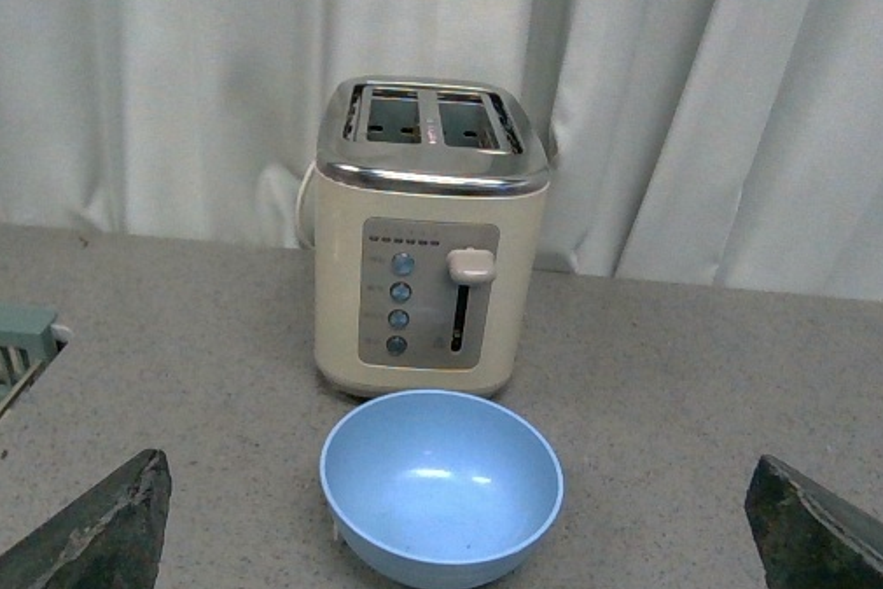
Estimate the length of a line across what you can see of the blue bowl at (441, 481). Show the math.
Physical size ≈ 13.1 cm
Edge pixels: (324, 490), (562, 490)
Size in the image = 562 − 324 = 238 px
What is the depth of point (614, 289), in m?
0.71
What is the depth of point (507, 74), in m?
0.61
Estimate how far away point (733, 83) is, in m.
0.59
